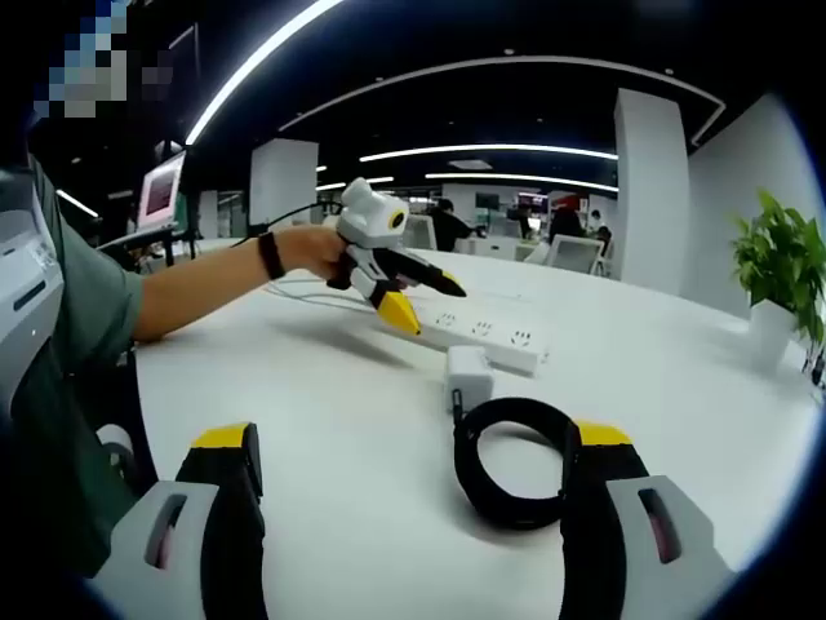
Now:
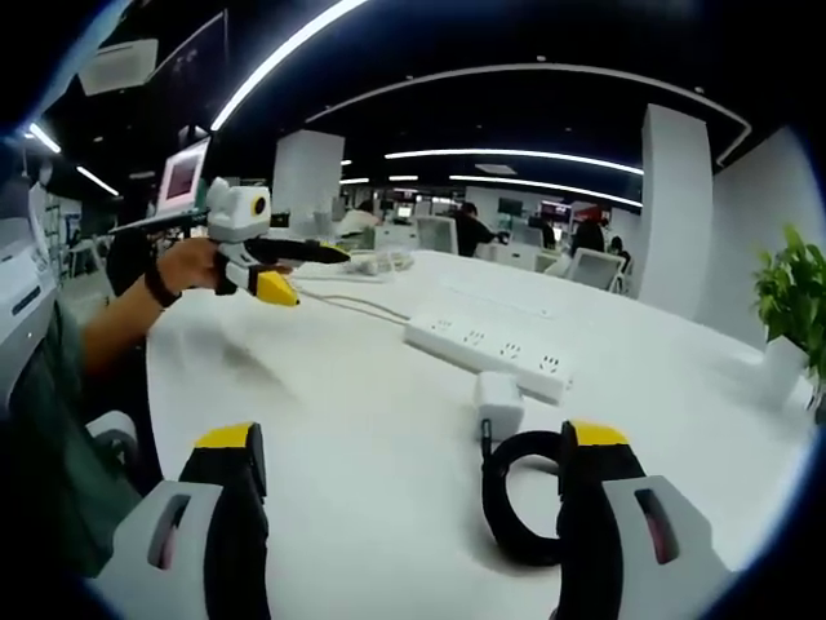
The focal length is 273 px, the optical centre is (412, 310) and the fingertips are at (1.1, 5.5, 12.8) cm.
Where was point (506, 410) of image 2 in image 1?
[475, 379]
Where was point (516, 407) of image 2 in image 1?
[486, 376]
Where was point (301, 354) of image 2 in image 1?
[281, 349]
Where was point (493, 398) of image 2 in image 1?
[461, 369]
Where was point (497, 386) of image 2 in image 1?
[465, 358]
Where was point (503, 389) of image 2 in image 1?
[472, 361]
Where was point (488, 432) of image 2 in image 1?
[458, 401]
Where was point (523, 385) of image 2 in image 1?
[495, 360]
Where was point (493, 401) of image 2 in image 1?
[461, 371]
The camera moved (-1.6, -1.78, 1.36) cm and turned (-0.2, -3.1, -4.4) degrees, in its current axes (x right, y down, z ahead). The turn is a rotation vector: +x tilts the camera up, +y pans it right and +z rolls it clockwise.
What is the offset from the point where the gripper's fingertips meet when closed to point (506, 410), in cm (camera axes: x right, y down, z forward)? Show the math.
Same point in image 1: (475, 379)
Lens distortion: too large to triangulate
Depth by eye ≈ 17.4 cm
Right of the camera ≈ 6.6 cm
Down from the camera ≈ 7.0 cm
From the fingertips = (right, down, depth) − fingertips = (6.6, 7.0, 17.4) − (1.1, 5.5, 12.8) = (5.5, 1.5, 4.6) cm
Between the fingers? no
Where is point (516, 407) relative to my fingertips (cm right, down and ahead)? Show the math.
Same point in image 1: (486, 376)
Lens distortion: too large to triangulate
Depth by eye ≈ 17.3 cm
Right of the camera ≈ 7.3 cm
Down from the camera ≈ 6.8 cm
From the fingertips = (right, down, depth) − fingertips = (7.3, 6.8, 17.3) − (1.1, 5.5, 12.8) = (6.2, 1.3, 4.5) cm
Between the fingers? no
